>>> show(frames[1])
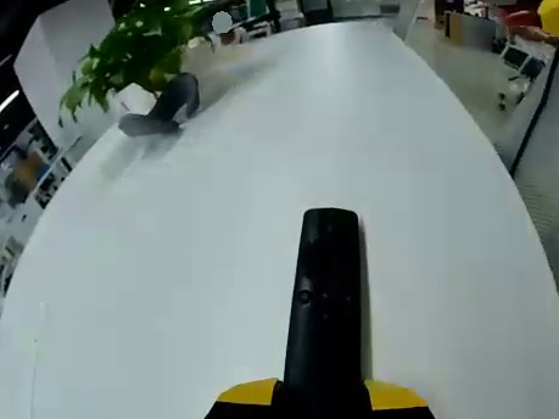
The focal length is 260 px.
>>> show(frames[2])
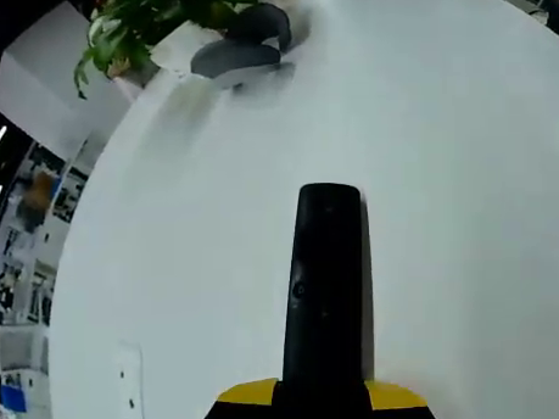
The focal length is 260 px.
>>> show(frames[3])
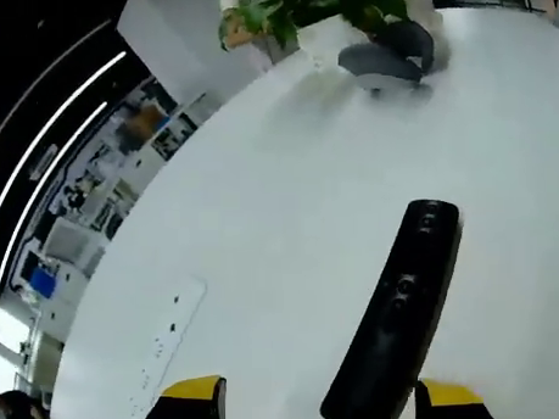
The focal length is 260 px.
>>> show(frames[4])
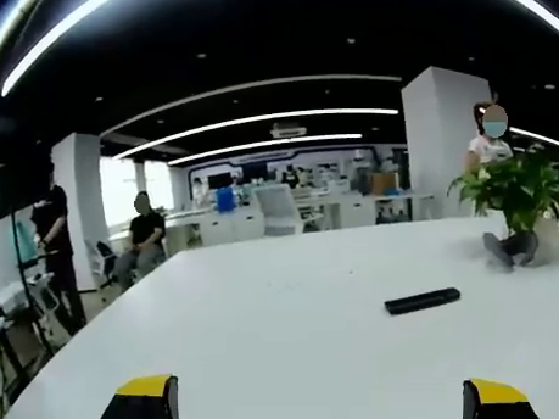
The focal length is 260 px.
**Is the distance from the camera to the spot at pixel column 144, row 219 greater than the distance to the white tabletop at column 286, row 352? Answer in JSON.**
{"value": true}

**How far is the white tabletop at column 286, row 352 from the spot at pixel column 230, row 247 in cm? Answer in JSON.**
{"value_cm": 78.4}

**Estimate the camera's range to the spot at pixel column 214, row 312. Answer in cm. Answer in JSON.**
{"value_cm": 49.0}

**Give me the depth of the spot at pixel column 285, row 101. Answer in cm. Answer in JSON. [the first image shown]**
{"value_cm": 36.7}

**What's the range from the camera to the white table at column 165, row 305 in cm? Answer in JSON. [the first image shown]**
{"value_cm": 18.3}

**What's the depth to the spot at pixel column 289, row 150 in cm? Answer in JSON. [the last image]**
{"value_cm": 472.8}

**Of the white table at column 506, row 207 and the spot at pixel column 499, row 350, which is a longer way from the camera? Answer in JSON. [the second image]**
{"value": "white table at column 506, row 207"}

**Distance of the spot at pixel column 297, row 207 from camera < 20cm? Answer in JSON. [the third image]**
{"value": false}

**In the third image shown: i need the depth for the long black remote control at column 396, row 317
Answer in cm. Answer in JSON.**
{"value_cm": 12.2}

